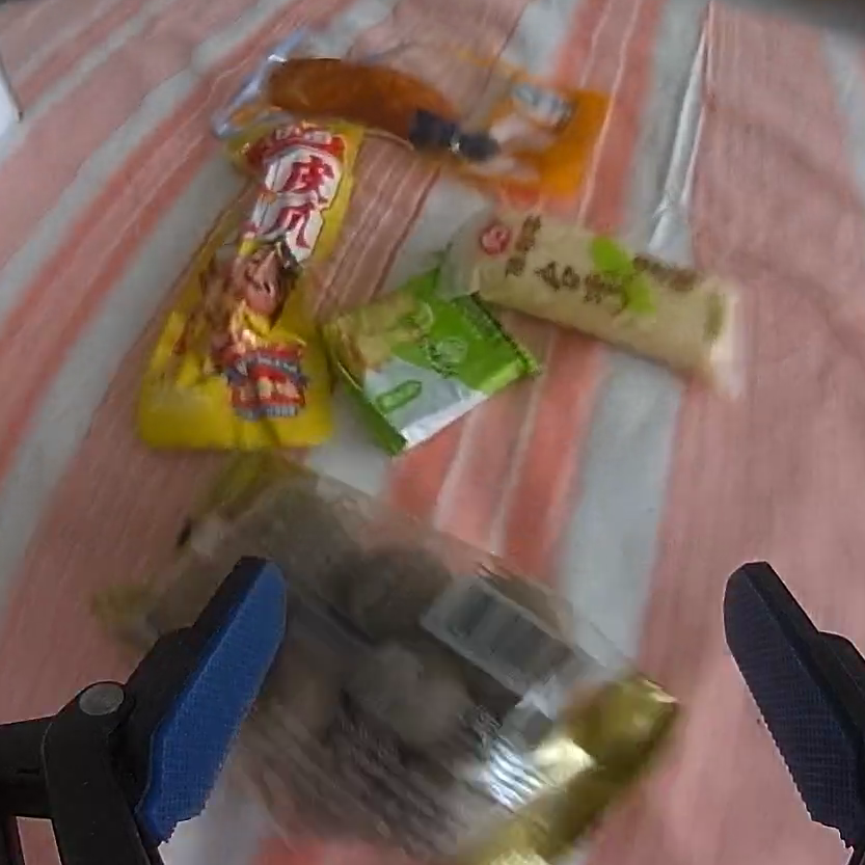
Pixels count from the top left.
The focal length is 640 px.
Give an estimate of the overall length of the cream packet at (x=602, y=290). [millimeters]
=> 99 millimeters
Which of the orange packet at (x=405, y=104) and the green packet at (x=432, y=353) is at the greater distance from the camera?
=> The orange packet
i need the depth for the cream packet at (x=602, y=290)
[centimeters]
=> 19.8 centimeters
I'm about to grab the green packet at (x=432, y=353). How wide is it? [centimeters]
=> 5.1 centimeters
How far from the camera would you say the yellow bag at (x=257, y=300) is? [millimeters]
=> 196 millimeters
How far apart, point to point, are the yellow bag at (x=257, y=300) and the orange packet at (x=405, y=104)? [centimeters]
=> 12.3 centimeters
